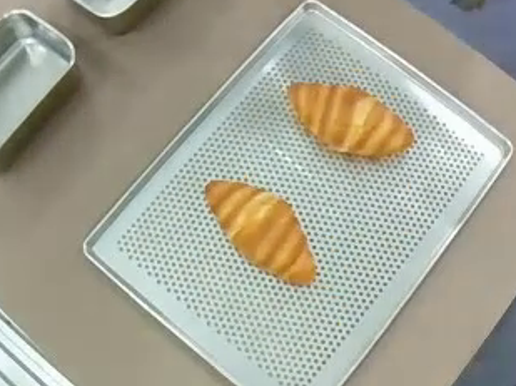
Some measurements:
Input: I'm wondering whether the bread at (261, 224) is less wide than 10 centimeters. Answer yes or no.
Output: yes
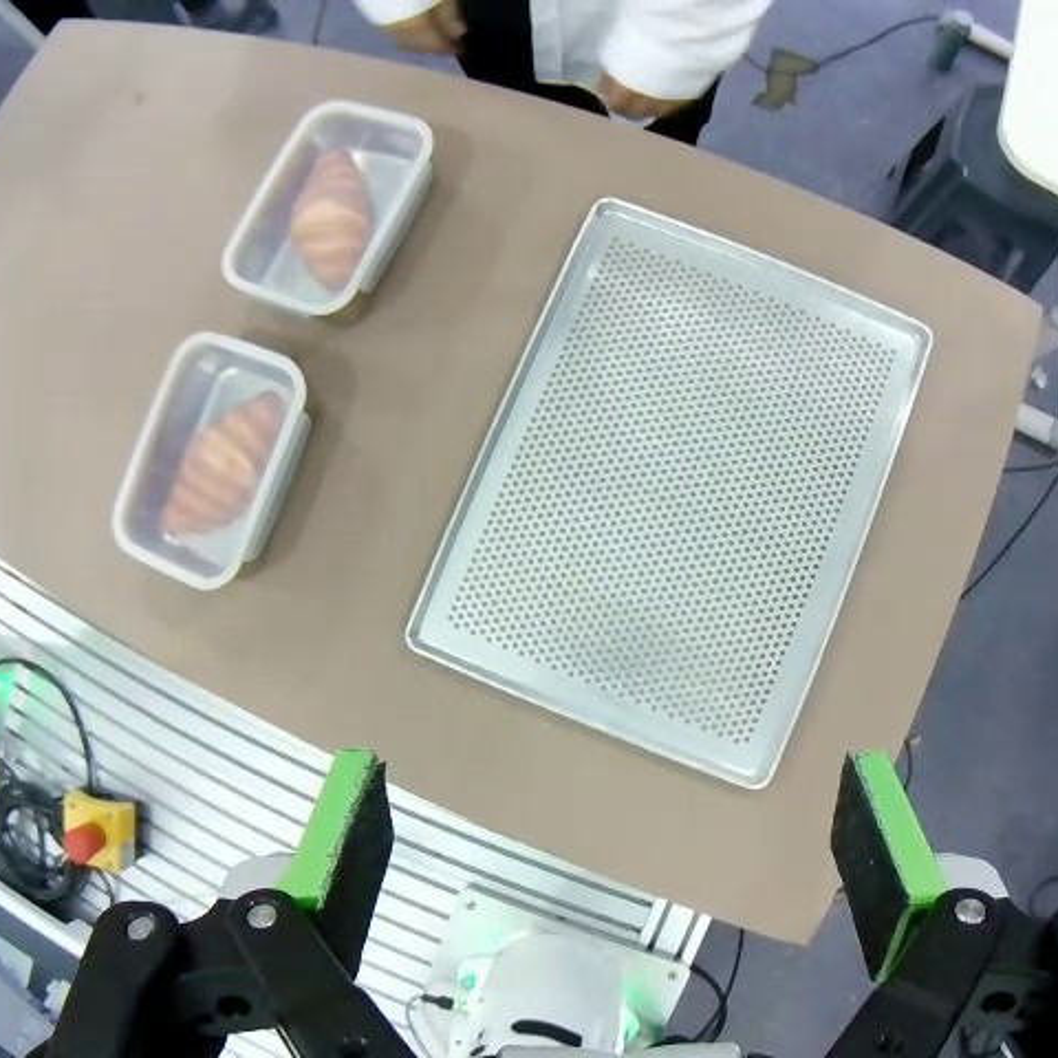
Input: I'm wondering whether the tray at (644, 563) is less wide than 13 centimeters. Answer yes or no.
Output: no
